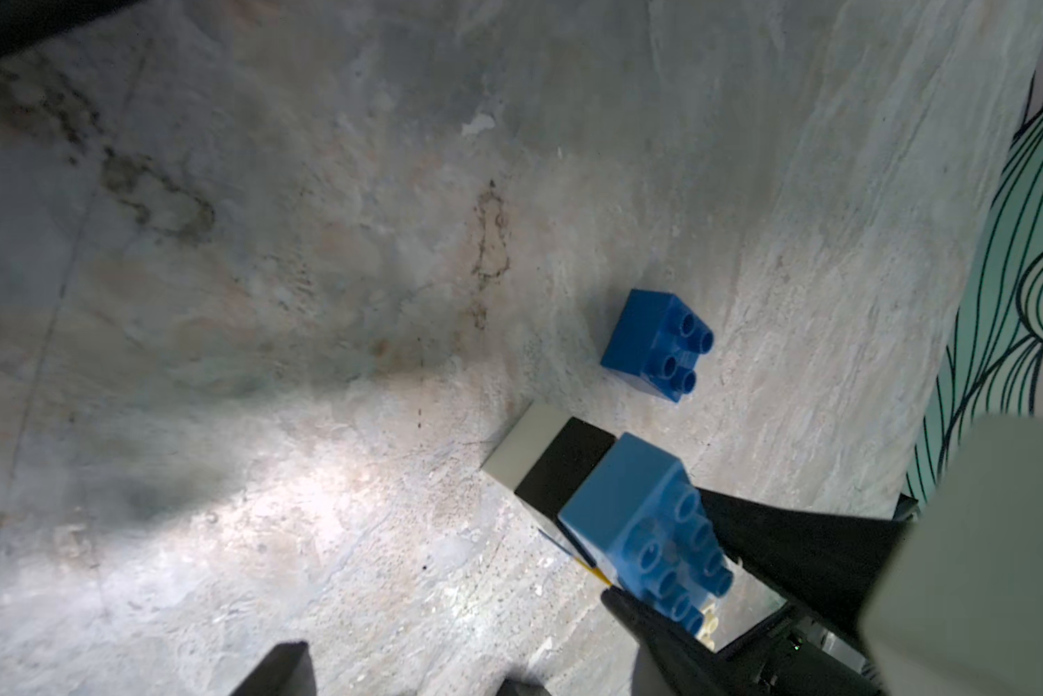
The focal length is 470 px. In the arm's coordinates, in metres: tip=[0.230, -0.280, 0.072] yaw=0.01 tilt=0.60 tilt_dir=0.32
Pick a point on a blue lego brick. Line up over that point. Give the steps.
Blue lego brick: at (662, 338)
Where the gripper would land: (360, 518)
Gap right in the picture: about 0.112 m
Gap up in the picture: about 0.044 m
Picture right, in the arm's axes = (cos(yaw), sin(yaw)) = (cos(0.01), sin(0.01)) = (1.000, 0.010)
Picture up, in the arm's axes = (-sin(yaw), cos(yaw)) = (-0.010, 1.000)
Move = gap right * picture right + gap up * picture up = 0.112 * (1.000, 0.010) + 0.044 * (-0.010, 1.000) = (0.112, 0.045) m
Goal = tip + move = (0.230, -0.280) + (0.112, 0.045) = (0.342, -0.235) m
Length of the move = sqrt(0.112^2 + 0.045^2) = 0.121 m
Lined up to begin with (within 0.02 m)? 0.121 >= 0.02, so no
